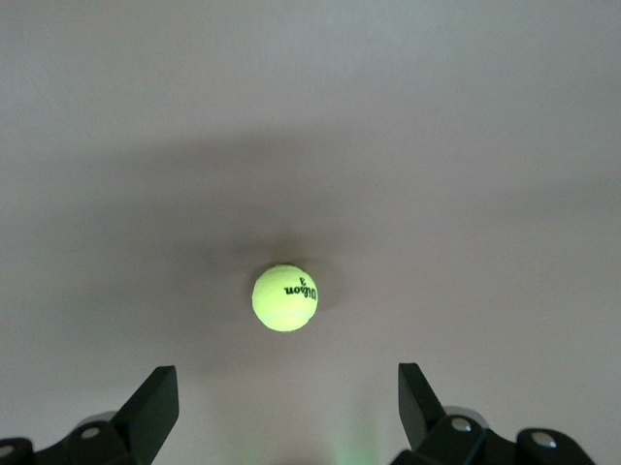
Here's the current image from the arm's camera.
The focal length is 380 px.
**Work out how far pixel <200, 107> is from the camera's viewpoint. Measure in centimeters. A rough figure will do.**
Approximately 35 centimeters

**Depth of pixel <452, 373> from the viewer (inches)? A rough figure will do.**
Approximately 18 inches

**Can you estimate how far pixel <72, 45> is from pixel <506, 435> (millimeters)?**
Approximately 673 millimeters

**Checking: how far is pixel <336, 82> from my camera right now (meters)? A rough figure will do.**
Approximately 0.34 meters

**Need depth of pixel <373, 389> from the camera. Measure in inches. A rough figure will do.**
Approximately 19 inches

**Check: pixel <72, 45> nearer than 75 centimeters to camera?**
Yes

